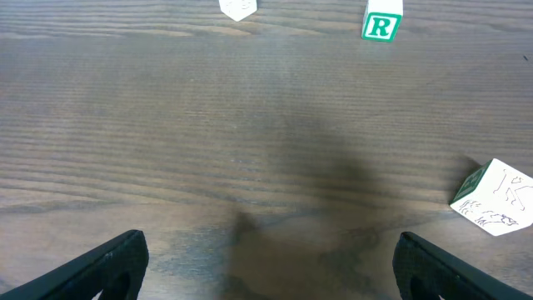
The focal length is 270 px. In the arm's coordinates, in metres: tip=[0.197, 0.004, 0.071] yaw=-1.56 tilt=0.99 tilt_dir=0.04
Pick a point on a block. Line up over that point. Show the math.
Block: at (493, 200)
Spot straight below the gripper: (273, 272)
Error right in the image: about 0.128 m
Error up in the image: about 0.035 m
Image right, in the arm's axes = (cos(yaw), sin(yaw)) = (cos(-1.56), sin(-1.56)) = (0.011, -1.000)
Image up, in the arm's axes = (-sin(yaw), cos(yaw)) = (1.000, 0.011)
Move = error right * image right + error up * image up = 0.128 * (0.011, -1.000) + 0.035 * (1.000, 0.011) = (0.036, -0.128) m
Target = tip + move = (0.197, 0.004) + (0.036, -0.128) = (0.233, -0.124) m
Distance to move = sqrt(0.036^2 + (-0.128)^2) = 0.133 m
Lined up already (within 0.02 m)? 0.133 >= 0.02, so no
